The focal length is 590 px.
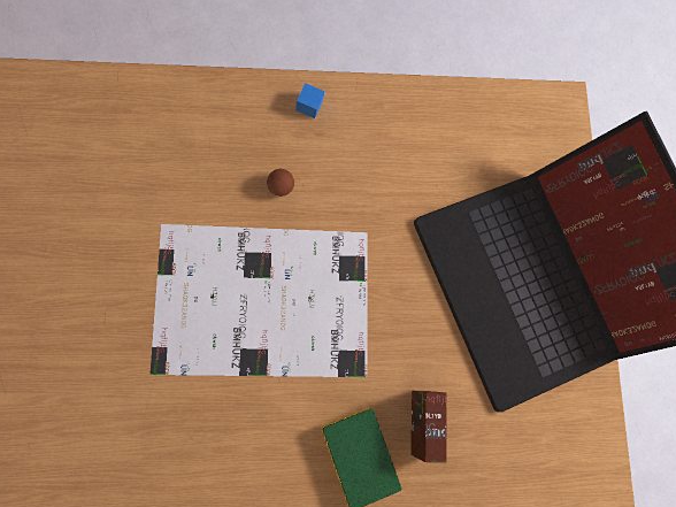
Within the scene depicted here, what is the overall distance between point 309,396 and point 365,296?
0.16 m

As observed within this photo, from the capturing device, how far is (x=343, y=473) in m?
0.77

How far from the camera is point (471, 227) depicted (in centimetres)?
88.2

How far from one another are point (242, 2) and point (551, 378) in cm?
136.3

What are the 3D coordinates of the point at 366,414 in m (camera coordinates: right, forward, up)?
(0.038, 0.792, -0.217)

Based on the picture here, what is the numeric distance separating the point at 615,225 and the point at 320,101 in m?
0.46

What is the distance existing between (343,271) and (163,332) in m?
0.26

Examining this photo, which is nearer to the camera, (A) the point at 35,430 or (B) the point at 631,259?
(A) the point at 35,430

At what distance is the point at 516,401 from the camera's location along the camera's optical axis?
83.7cm

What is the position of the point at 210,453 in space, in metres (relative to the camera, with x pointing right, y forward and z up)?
(-0.169, 0.784, -0.267)

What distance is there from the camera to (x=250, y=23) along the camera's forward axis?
168.2 cm

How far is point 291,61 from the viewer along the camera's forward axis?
1674 millimetres

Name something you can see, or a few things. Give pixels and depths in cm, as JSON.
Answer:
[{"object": "ball", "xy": [281, 182], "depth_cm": 83.2}, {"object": "box", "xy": [429, 425], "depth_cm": 75.4}, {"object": "sponge", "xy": [361, 459], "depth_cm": 77.9}, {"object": "block", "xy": [309, 100], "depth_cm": 87.0}]

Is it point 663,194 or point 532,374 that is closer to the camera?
point 663,194

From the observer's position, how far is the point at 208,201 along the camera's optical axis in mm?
853

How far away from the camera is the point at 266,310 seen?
32.72 inches

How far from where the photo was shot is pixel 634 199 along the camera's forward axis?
804mm
